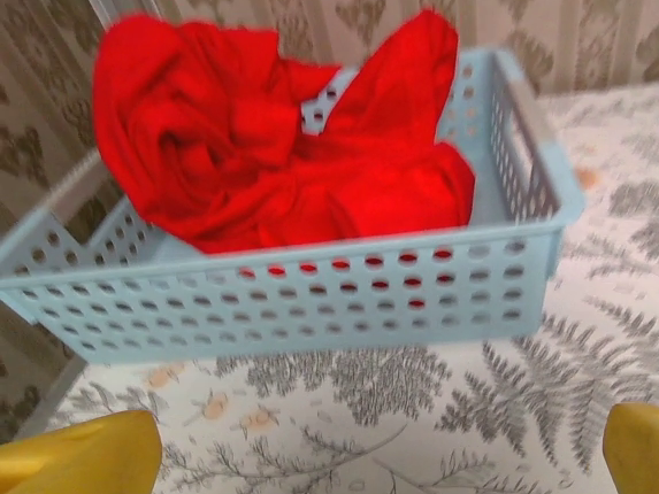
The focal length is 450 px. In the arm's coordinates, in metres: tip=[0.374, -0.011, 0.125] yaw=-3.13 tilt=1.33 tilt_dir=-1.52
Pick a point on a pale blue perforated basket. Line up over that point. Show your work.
Pale blue perforated basket: at (346, 299)
Spot straight below the gripper: below the image
Error right in the image ≈ -0.025 m
Error up in the image ≈ 0.103 m
Image right, in the arm's axes = (cos(yaw), sin(yaw)) = (cos(-3.13), sin(-3.13)) = (-1.000, -0.012)
Image up, in the arm's axes = (-sin(yaw), cos(yaw)) = (0.012, -1.000)
Move = error right × image right + error up × image up = -0.025 × (-1.000, -0.012) + 0.103 × (0.012, -1.000) = (0.026, -0.103) m
Goal = tip + move = (0.374, -0.011) + (0.026, -0.103) = (0.400, -0.114) m
Length of the move = √(0.026² + (-0.103)²) = 0.106 m
Lined up to begin with (within 0.02 m)? 0.106 ≥ 0.02, so no
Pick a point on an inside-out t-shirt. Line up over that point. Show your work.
Inside-out t-shirt: at (277, 148)
Spot straight below the gripper: below the image
Error right in the image ≈ -0.071 m
Error up in the image ≈ 0.230 m
Image right, in the arm's axes = (cos(yaw), sin(yaw)) = (cos(-3.13), sin(-3.13)) = (-1.000, -0.012)
Image up, in the arm's axes = (-sin(yaw), cos(yaw)) = (0.012, -1.000)
Move = error right × image right + error up × image up = -0.071 × (-1.000, -0.012) + 0.230 × (0.012, -1.000) = (0.074, -0.229) m
Goal = tip + move = (0.374, -0.011) + (0.074, -0.229) = (0.448, -0.240) m
Length of the move = √(0.074² + (-0.229)²) = 0.241 m
Lined up to begin with (within 0.02 m)? 0.241 ≥ 0.02, so no
